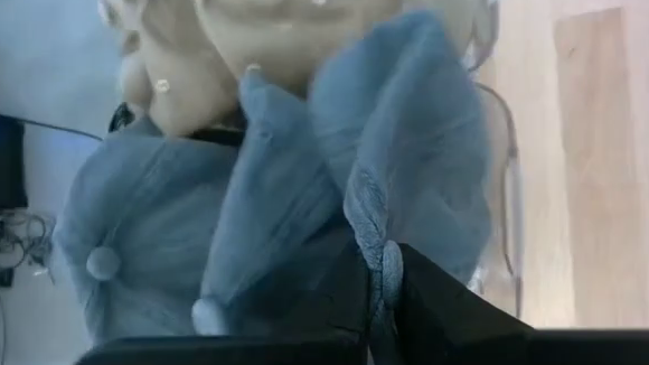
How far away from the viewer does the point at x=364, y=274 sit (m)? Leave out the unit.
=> 0.081
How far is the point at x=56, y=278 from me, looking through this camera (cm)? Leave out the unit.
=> 180.5
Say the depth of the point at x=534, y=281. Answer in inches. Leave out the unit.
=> 11.4
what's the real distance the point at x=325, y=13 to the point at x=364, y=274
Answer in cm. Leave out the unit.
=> 17.8
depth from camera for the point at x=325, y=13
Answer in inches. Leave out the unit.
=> 8.4
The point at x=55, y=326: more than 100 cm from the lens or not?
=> Yes.
